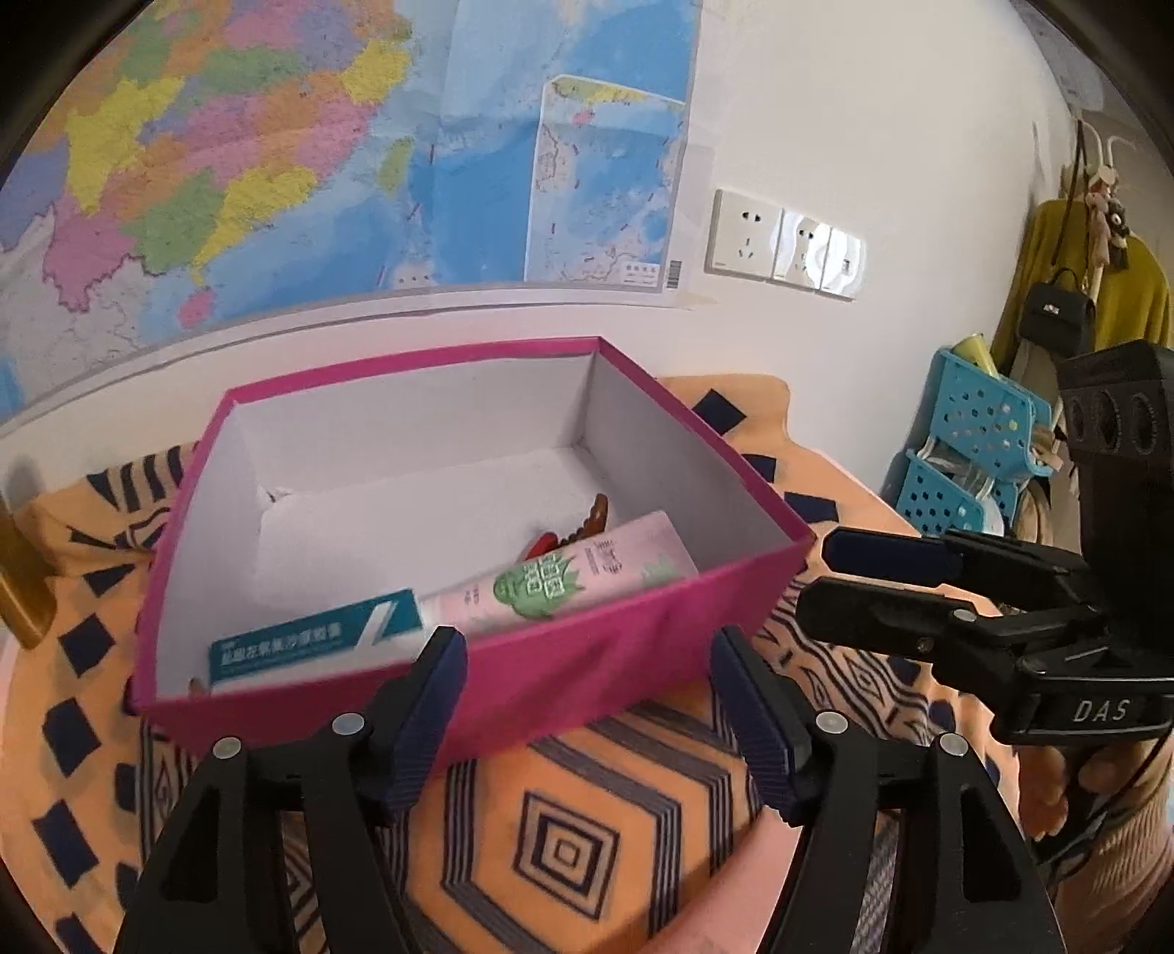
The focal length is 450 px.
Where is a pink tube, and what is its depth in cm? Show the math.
Pixel: (642, 555)
Opposite edges: (422, 619), (681, 542)
Span in pixels = √((681 − 422)² + (619 − 542)²) = 270 px
Actual span ≈ 13.2 cm
Distance = focal length × actual span / span in pixels = 450 × 13.2 / 270 = 22.0 cm
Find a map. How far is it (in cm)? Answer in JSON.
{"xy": [373, 160], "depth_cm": 21.8}
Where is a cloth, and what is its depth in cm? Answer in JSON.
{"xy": [580, 839], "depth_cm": 16.8}
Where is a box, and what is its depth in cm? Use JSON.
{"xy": [417, 472], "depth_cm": 34.7}
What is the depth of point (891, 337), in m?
0.53
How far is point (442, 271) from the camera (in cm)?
29.7
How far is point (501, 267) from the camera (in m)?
0.31
